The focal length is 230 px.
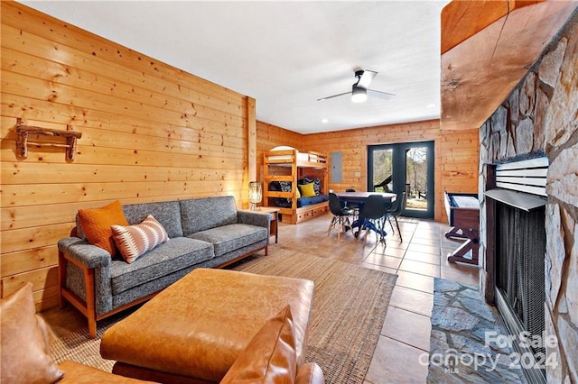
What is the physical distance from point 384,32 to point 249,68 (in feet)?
5.38

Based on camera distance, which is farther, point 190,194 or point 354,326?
point 190,194

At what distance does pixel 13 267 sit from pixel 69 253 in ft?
1.89

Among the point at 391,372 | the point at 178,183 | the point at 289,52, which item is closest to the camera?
the point at 391,372

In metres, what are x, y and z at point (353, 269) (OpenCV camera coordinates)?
(0.78, 0.94, 2.80)

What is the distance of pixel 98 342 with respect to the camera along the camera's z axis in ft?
5.36

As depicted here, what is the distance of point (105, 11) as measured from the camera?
1.99m

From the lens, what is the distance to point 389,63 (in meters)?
2.87

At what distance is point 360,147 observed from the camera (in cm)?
659

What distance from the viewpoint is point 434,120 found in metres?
5.55

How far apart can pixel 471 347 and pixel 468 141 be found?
5.14 m

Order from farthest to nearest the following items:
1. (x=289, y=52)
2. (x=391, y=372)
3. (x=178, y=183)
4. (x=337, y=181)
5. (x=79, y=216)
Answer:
1. (x=337, y=181)
2. (x=178, y=183)
3. (x=289, y=52)
4. (x=79, y=216)
5. (x=391, y=372)

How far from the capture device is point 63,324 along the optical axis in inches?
72.1

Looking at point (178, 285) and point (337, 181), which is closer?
point (178, 285)

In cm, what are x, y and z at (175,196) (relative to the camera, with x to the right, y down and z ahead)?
(-151, 7, 307)

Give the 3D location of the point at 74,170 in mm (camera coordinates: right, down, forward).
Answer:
(-2037, -202, 2191)

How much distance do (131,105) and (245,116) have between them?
1.80m

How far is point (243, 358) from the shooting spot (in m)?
0.57

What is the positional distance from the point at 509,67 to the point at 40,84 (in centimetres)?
328

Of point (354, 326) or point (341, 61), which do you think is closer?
point (354, 326)

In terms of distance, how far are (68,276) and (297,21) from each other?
119 inches

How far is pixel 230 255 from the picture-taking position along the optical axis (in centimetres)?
269

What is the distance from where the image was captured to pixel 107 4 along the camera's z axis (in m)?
1.92
